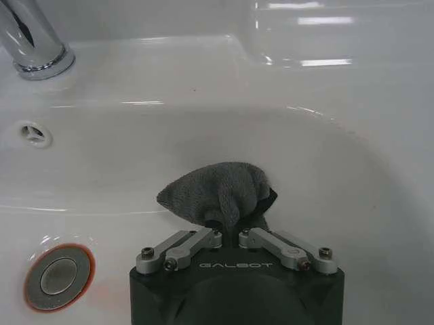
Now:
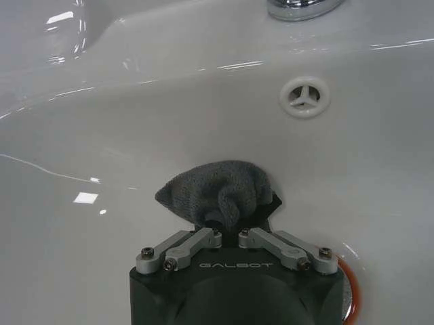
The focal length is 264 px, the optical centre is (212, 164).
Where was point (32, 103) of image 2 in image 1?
out of view
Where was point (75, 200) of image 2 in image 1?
out of view
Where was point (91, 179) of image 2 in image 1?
out of view
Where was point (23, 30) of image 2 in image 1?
out of view
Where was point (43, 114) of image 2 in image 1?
out of view
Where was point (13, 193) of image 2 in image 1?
out of view
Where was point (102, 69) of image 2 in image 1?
out of view
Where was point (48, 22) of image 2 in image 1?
out of view
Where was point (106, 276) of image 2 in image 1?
out of view
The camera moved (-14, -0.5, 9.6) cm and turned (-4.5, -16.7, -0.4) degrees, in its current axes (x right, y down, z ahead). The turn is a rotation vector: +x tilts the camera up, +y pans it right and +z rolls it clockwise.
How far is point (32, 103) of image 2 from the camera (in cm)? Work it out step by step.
Same point in image 1: out of view, so can't triangulate
Estimated depth: about 20.3 cm
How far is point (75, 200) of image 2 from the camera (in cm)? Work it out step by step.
Same point in image 1: out of view, so can't triangulate
Estimated depth: about 23.9 cm
